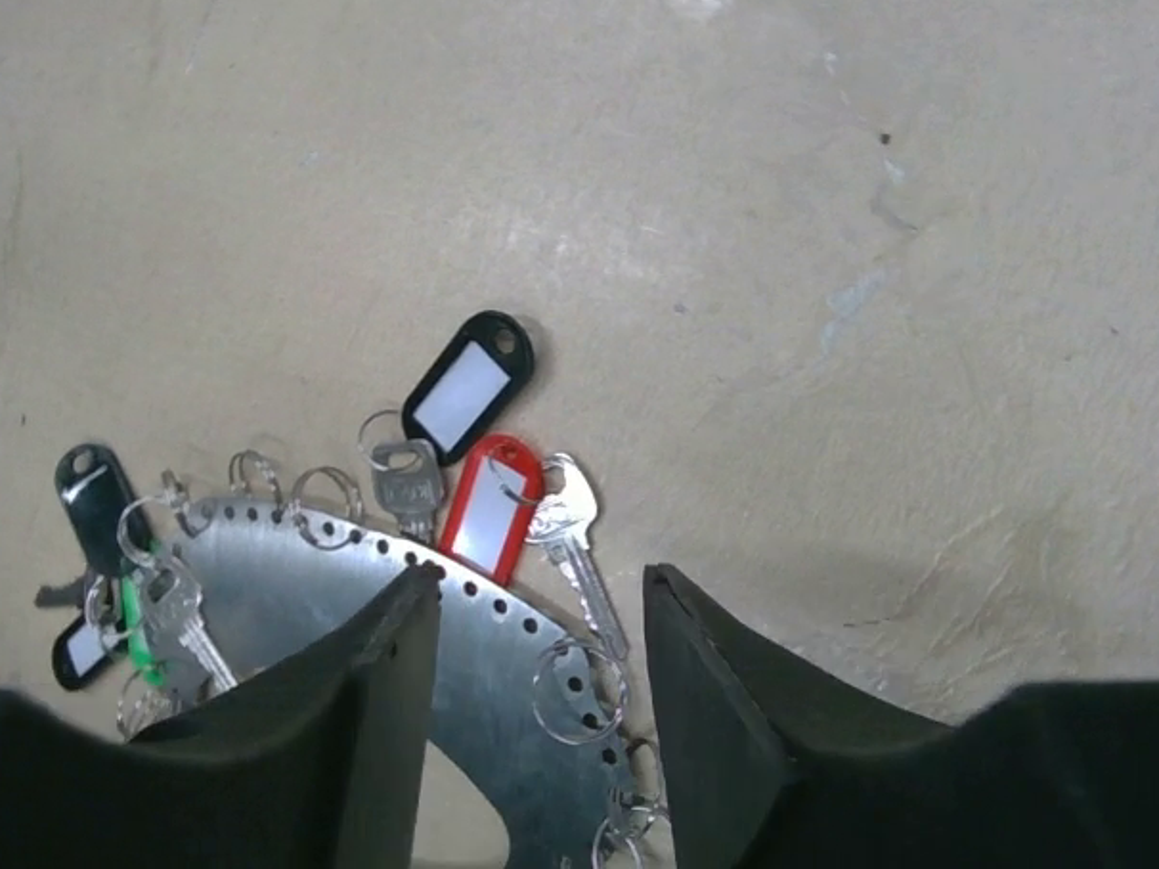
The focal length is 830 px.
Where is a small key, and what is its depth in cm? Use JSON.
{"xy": [410, 490], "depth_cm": 22.6}
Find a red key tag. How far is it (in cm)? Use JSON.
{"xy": [500, 485], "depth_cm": 21.0}
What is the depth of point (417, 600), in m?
0.135
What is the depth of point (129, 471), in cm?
27.9
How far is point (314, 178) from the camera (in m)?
0.234
